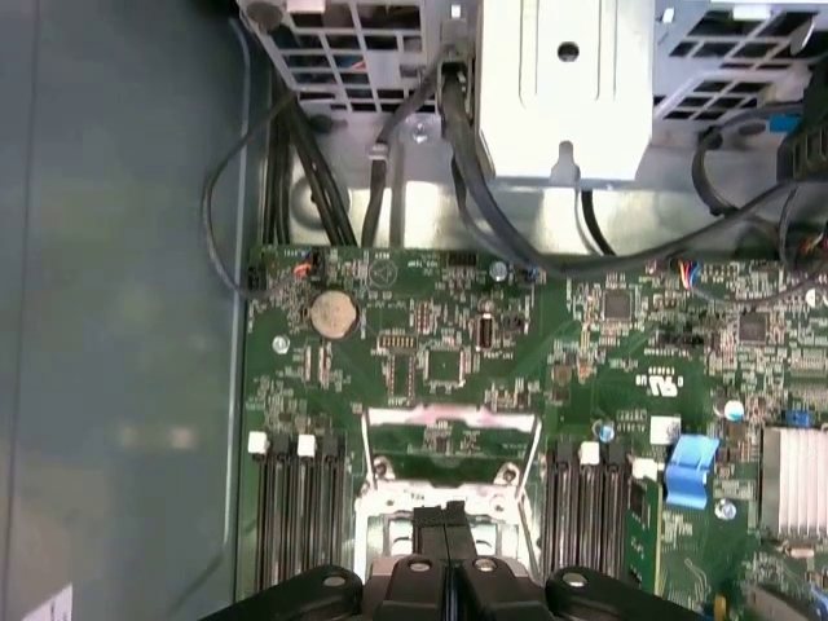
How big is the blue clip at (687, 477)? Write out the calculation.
Real size ~ 3.1 cm
Edge pixels: (682, 505), (696, 434)
Size in the image = sqrt((696 - 682)**2 + (505 - 434)**2) = 72 px
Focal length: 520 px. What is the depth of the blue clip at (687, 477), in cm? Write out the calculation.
Distance = focal length * real size / size in the image = 520 * 3.1 / 72 = 22.4 cm
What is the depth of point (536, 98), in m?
0.143
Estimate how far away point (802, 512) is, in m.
0.207
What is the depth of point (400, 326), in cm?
22.5
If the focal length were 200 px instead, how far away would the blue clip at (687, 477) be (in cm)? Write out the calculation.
Distance = focal length * real size / size in the image = 200 * 3.1 / 72 = 8.6 cm
